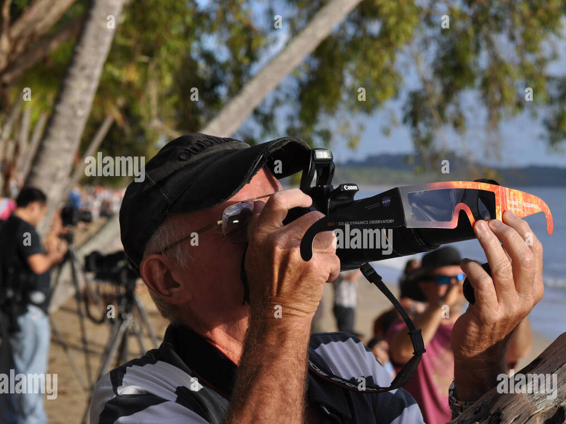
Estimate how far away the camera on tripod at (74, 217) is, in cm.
587.5
